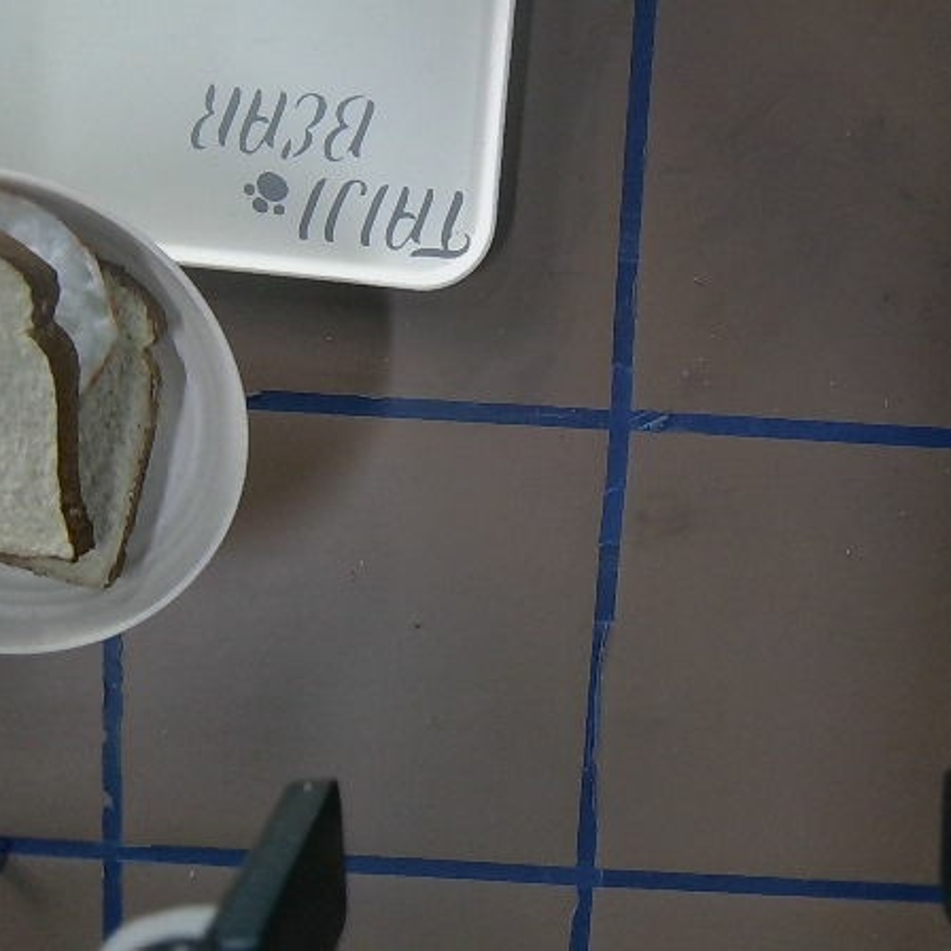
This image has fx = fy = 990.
To center the plate at 198,485 on the tool axis, the gripper moves 6.8 inches to the left and 0.3 inches up.
Only counting the approach direction, the plate at 198,485 is forward of the fingertip plane by 11.0 inches.
